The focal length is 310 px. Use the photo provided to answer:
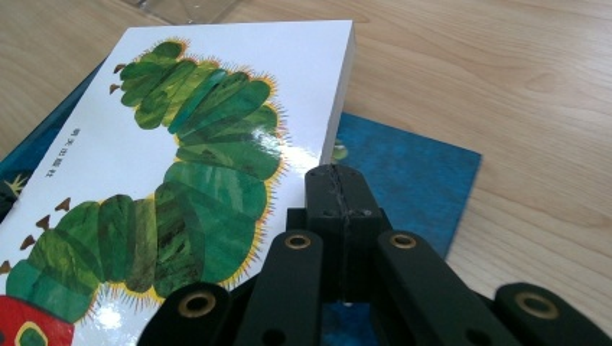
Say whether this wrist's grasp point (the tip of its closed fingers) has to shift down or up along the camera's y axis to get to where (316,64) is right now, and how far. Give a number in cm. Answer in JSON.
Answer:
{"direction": "up", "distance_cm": 5.3}

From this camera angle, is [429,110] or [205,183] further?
[429,110]

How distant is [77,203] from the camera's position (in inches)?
4.80

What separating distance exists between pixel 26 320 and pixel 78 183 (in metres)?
0.049

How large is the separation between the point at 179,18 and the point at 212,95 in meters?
0.158

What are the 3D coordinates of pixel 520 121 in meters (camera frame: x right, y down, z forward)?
(0.103, -0.025, 0.150)

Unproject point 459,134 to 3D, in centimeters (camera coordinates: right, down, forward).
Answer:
(7.6, -1.9, 15.3)

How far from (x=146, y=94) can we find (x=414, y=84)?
0.454 ft

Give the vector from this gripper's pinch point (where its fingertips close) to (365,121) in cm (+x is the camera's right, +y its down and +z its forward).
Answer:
(1.7, -2.8, 2.0)

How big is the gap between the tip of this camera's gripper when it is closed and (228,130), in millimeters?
48

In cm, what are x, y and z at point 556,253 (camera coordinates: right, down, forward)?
(9.8, 3.1, 12.1)

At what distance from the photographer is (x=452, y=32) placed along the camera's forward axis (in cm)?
18.5

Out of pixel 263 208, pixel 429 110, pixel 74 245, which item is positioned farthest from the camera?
pixel 429 110

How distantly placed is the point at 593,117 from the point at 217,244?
0.174 meters

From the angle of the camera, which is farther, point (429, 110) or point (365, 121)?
point (429, 110)

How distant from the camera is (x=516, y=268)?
121 mm

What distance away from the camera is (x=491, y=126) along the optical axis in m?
0.152

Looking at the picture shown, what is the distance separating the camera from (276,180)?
0.097m

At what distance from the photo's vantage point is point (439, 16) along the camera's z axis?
7.63 inches

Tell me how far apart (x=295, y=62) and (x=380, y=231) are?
0.091m

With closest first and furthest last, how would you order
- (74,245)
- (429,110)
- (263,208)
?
1. (263,208)
2. (74,245)
3. (429,110)

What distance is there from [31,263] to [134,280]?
0.046 m

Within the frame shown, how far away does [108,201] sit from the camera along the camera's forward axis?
0.360 feet

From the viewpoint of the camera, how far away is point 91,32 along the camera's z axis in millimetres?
269

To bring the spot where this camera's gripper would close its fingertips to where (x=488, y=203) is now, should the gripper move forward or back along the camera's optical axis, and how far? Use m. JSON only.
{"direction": "forward", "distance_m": 0.023}

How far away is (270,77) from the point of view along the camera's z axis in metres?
0.135

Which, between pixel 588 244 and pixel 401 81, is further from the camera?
pixel 401 81
